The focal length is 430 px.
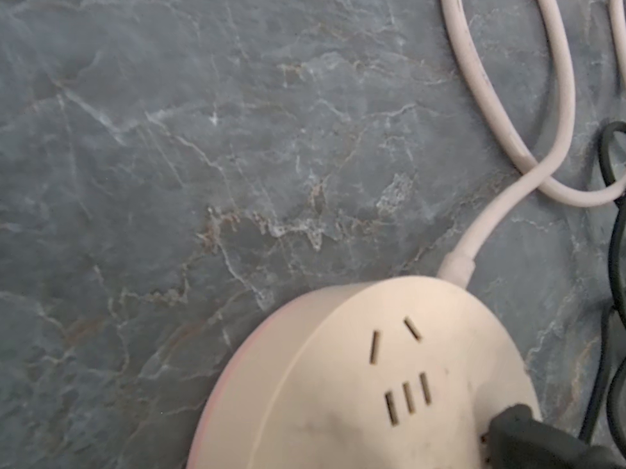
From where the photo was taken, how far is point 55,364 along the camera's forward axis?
3.31 inches

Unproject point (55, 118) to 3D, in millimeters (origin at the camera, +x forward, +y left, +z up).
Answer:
(95, 56, 23)

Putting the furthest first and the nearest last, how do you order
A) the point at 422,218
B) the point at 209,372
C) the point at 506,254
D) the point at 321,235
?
the point at 506,254
the point at 422,218
the point at 321,235
the point at 209,372

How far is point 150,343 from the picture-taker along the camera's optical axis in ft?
0.315

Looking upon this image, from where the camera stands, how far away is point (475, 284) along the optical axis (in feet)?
0.566

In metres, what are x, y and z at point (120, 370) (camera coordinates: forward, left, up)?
(0.091, 0.043, -0.029)

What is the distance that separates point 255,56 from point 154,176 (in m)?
0.047

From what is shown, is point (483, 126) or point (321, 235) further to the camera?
point (483, 126)

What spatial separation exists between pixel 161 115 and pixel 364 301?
6.5 centimetres

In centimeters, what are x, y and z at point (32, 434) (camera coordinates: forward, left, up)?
(7.9, 5.6, -3.7)

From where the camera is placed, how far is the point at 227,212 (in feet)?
0.376

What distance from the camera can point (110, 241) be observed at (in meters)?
0.096

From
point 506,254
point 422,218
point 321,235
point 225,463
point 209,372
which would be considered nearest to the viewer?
point 225,463

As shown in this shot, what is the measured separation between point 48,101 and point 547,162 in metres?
0.189

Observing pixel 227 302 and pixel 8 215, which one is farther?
pixel 227 302

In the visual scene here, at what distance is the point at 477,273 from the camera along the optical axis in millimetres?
175

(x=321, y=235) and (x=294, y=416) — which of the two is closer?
(x=294, y=416)

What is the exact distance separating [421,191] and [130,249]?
0.106 metres

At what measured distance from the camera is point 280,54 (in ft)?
0.445

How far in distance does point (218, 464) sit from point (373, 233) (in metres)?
0.086

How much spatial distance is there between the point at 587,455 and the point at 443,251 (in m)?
0.081

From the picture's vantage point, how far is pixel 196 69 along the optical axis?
0.386 ft

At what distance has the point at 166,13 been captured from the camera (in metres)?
0.116
